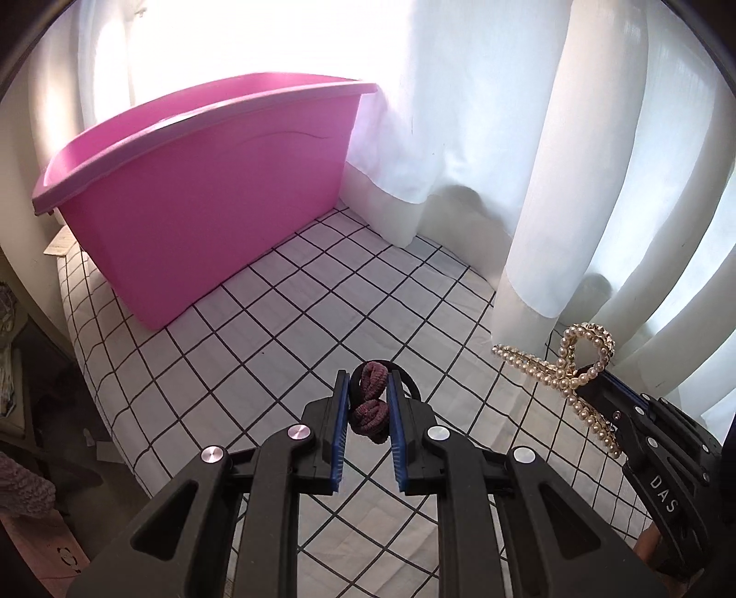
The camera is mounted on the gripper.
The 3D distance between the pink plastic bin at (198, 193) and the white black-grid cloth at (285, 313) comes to 137mm.
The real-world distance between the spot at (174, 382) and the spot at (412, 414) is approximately 215mm.
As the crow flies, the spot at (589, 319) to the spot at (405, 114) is 294mm.
